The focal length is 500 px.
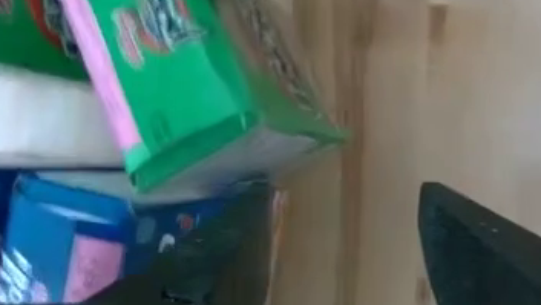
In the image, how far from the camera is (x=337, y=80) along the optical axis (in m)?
0.279

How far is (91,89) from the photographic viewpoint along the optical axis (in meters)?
0.291

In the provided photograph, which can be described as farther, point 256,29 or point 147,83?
point 256,29

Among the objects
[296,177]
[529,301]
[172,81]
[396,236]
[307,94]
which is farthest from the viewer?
[296,177]

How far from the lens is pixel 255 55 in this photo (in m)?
0.143

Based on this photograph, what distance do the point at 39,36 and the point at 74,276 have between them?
0.331 feet

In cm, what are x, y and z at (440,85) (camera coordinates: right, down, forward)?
(9.1, -3.6, 25.8)

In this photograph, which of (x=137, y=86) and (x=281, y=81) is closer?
(x=137, y=86)

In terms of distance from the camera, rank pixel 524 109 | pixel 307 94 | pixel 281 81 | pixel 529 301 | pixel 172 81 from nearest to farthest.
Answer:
pixel 529 301, pixel 172 81, pixel 281 81, pixel 307 94, pixel 524 109

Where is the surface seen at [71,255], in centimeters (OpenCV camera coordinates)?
(-5.1, 2.6, 13.2)

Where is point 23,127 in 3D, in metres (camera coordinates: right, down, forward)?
(-0.149, -0.015, 0.309)

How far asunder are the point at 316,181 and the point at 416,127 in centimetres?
6.3

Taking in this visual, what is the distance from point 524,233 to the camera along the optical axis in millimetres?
78

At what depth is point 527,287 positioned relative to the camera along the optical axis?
0.063 meters

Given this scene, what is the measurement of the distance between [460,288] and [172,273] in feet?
0.159

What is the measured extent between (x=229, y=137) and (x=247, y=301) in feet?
0.166

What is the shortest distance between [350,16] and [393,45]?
0.101ft

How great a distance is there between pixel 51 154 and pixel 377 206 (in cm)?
19.2

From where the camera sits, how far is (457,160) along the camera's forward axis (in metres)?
0.254

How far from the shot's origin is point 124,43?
12.8 cm

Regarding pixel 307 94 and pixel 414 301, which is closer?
pixel 307 94

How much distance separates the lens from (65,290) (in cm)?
13.2

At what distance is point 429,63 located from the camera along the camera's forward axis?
260 mm
